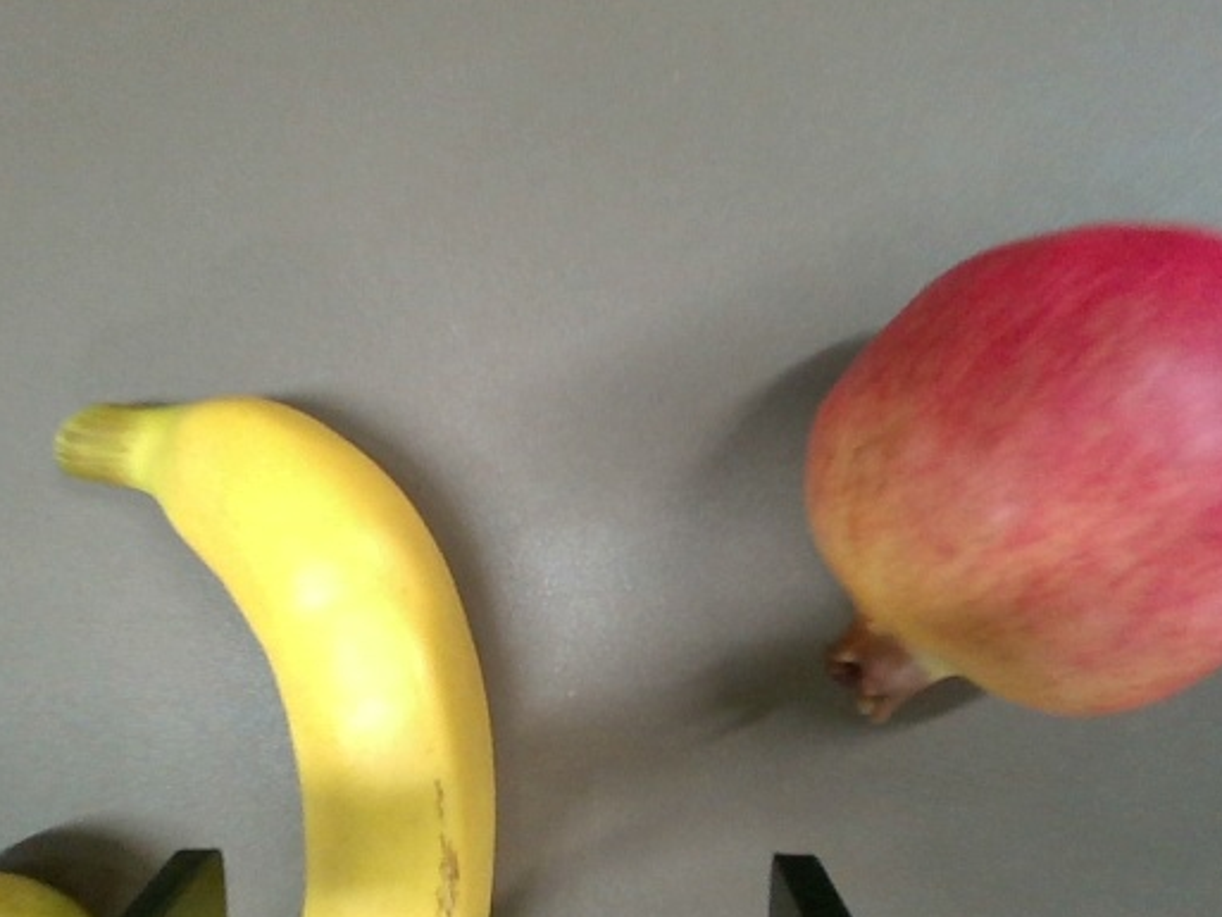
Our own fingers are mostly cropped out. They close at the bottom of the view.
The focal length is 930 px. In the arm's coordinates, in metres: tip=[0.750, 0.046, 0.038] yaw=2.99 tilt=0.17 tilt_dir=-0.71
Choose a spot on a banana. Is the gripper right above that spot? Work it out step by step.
Banana: at (327, 563)
Spot straight below the gripper: (535, 835)
Gap right in the image ≈ -0.032 m
Gap up in the image ≈ 0.061 m
Image right, in the arm's axes = (cos(yaw), sin(yaw)) = (cos(2.99), sin(2.99)) = (-0.989, 0.151)
Image up, in the arm's axes = (-sin(yaw), cos(yaw)) = (-0.151, -0.989)
Move = gap right · image right + gap up · image up = -0.032 · (-0.989, 0.151) + 0.061 · (-0.151, -0.989) = (0.022, -0.065) m
Target = tip + move = (0.750, 0.046) + (0.022, -0.065) = (0.772, -0.019) m
Length of the move = √(0.022² + (-0.065)²) = 0.069 m
Lined up (within 0.02 m)? 0.069 ≥ 0.02, so no
